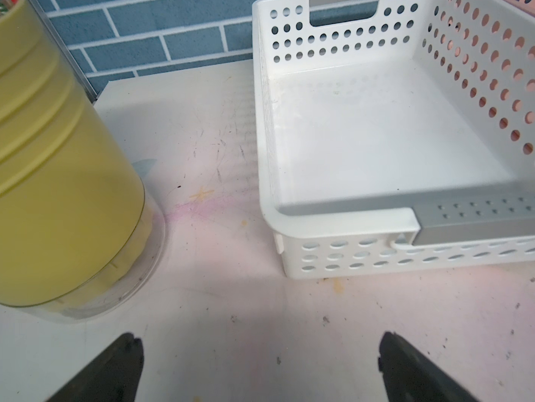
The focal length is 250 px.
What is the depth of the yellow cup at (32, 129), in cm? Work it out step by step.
Real size ≈ 13.6 cm
Edges: (32, 11), (32, 305)
Size in the image = 305 - 11 = 294 px
Depth = focal length * real size / size in the image = 250 * 13.6 / 294 = 11.6 cm
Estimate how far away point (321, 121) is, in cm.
27.5
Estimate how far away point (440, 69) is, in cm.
28.3
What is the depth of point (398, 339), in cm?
8.6
